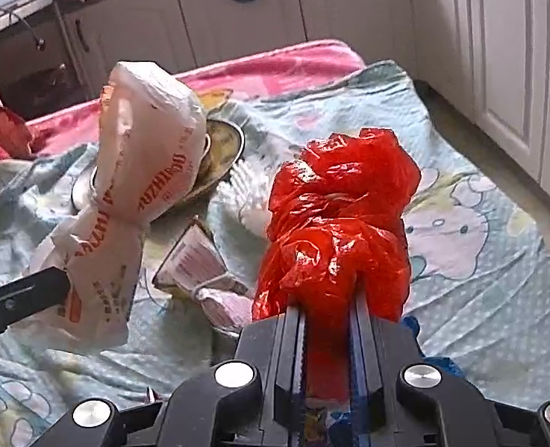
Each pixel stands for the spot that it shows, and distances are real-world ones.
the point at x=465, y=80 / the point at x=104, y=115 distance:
53.0 inches
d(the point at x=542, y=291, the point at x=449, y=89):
53.9 inches
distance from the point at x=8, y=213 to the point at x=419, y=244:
17.7 inches
